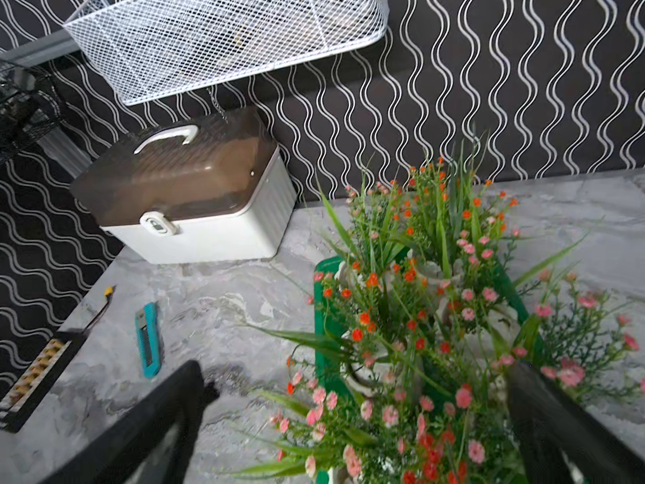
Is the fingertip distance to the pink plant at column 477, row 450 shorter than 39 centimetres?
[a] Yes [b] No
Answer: a
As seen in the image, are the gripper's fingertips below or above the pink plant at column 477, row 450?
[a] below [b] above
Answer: b
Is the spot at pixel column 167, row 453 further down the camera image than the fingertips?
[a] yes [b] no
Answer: a
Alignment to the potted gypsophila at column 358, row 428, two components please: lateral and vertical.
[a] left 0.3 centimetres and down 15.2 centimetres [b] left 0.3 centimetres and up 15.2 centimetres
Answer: a
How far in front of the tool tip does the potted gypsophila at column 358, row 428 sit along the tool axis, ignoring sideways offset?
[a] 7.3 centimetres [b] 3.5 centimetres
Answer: a
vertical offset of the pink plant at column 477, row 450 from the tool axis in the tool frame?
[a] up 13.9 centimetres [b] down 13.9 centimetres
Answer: b
